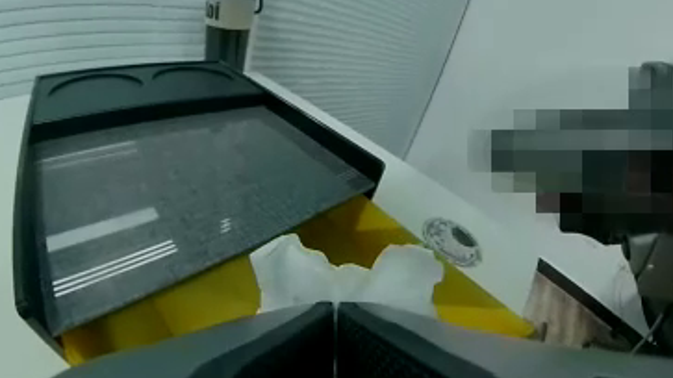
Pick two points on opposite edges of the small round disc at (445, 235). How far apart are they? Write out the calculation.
True size ≈ 6.6 cm
Edges: (426, 221), (480, 261)
Size in pixels = √((480 − 426)² + (261 − 221)²) = 67 px
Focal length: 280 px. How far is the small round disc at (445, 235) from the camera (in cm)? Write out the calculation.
Distance = focal length × true size ÷ size in pixels = 280 × 6.6 ÷ 67 = 27.6 cm
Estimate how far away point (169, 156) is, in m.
0.17
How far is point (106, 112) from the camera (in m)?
0.17
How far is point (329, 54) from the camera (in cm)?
72.1
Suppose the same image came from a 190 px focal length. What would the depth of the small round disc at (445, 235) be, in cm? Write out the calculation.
Distance = focal length × true size ÷ size in pixels = 190 × 6.6 ÷ 67 = 18.7 cm
